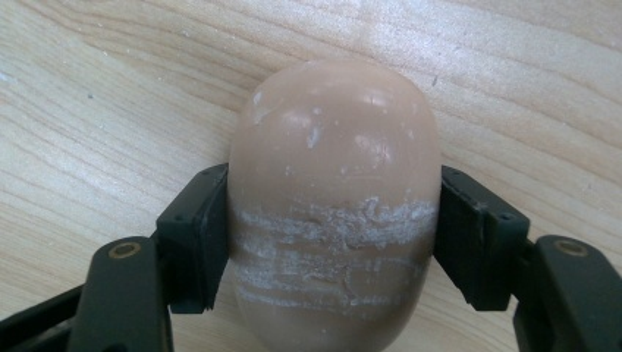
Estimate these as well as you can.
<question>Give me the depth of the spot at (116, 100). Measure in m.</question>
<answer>I'd estimate 0.092 metres.</answer>
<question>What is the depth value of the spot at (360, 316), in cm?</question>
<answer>That's 7.6 centimetres.</answer>
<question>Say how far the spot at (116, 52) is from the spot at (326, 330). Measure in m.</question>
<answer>I get 0.093 metres.</answer>
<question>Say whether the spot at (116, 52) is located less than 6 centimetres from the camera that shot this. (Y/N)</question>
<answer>N</answer>
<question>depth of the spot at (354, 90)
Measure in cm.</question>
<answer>6.7 centimetres.</answer>
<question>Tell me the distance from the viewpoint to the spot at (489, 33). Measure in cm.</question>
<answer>Estimated at 8.5 centimetres.</answer>
